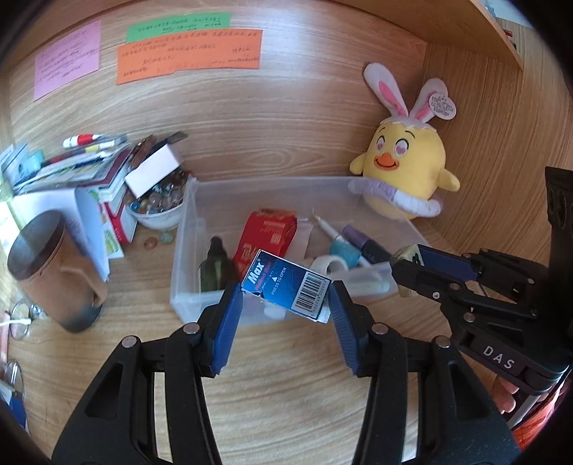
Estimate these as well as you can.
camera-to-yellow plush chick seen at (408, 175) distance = 284 mm
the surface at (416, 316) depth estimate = 225 mm
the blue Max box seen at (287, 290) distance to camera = 120 mm
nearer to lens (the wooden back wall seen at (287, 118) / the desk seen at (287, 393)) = The desk
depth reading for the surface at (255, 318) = 194 mm
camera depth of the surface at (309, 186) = 297 mm
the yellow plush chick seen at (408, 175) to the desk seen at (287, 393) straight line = 318 mm
